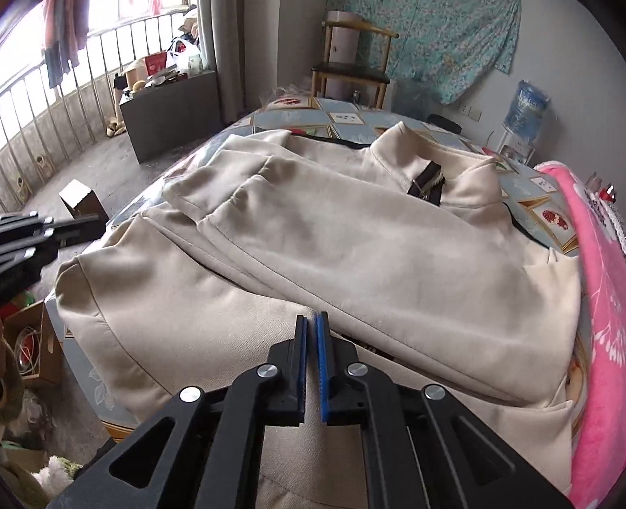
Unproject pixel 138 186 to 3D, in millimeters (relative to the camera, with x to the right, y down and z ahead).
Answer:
(-887, -351, 1015)

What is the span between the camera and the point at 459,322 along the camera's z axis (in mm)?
164

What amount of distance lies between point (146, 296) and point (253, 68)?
69.22 inches

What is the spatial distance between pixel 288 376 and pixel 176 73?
4.906 ft

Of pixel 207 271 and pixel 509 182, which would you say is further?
pixel 509 182

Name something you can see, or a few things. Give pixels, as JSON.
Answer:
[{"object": "pink blanket", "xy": [597, 277]}]

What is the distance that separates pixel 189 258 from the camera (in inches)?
7.42

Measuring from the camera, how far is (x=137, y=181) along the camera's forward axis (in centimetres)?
104.1

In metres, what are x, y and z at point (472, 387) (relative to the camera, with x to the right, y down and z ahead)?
(0.112, 0.092, 0.130)

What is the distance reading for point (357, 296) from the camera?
17.3 cm

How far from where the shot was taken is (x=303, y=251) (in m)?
0.206

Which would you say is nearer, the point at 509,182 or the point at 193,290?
the point at 193,290

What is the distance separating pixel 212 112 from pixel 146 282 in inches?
55.99

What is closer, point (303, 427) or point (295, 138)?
point (303, 427)

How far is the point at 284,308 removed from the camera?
0.168 meters

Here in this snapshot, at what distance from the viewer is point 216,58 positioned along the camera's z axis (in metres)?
1.025

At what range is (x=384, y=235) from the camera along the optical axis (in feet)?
0.731

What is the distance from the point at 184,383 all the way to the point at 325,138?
13.45 inches
